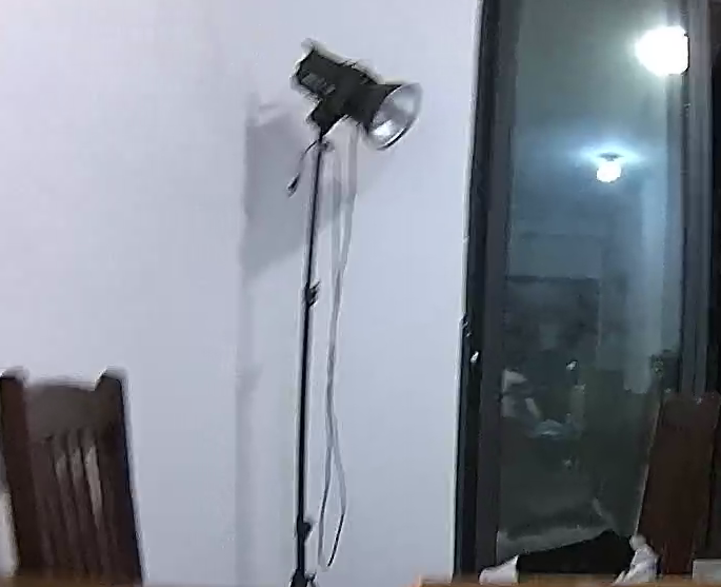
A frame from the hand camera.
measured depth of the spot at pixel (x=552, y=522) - 2.1 metres
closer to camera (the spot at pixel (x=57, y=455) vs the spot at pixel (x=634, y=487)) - the spot at pixel (x=57, y=455)
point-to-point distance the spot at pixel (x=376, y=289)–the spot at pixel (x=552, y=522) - 0.8 metres
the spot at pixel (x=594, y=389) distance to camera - 2.1 metres
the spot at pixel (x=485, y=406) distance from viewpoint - 2.1 metres
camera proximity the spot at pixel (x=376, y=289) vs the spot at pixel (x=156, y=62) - the spot at pixel (x=156, y=62)
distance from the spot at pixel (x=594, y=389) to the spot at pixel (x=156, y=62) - 1.4 metres
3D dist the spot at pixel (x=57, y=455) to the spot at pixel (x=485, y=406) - 1.3 metres
